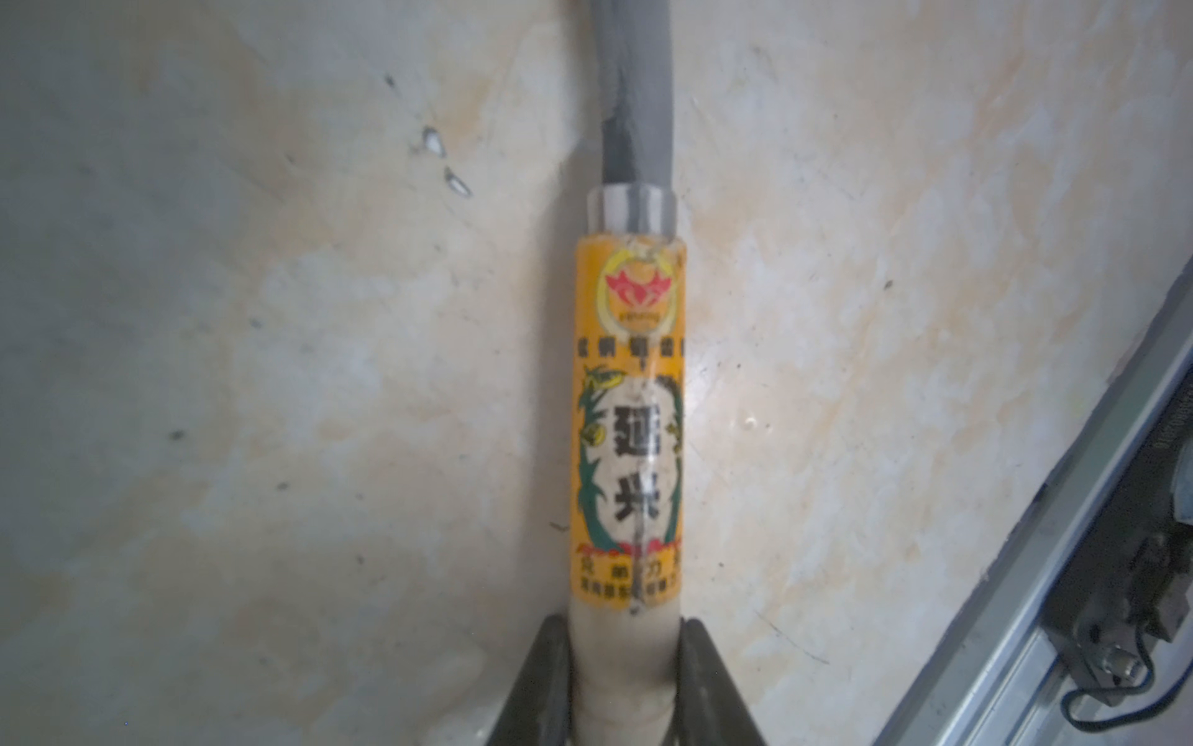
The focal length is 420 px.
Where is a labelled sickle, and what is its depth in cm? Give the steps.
Location: (628, 420)
Opposite edges: (572, 372), (682, 373)
Size in pixels = √((682 - 572)² + (373 - 372)²) = 110 px
Real size ≈ 2.0 cm
Distance from the camera = focal length · real size / size in pixels = 420 · 2.0 / 110 = 7.6 cm
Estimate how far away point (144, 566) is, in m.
0.066
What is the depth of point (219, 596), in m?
0.070
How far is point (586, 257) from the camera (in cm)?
7.1
